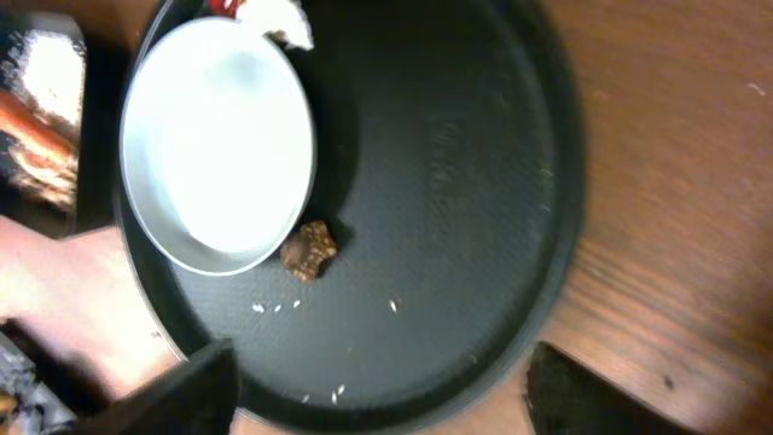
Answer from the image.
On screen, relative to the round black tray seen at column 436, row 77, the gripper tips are lower.
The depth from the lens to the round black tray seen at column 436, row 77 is 240 millimeters.
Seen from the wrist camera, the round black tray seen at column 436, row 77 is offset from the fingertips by 32 millimeters to the right.
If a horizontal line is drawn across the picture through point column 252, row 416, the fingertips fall above it.
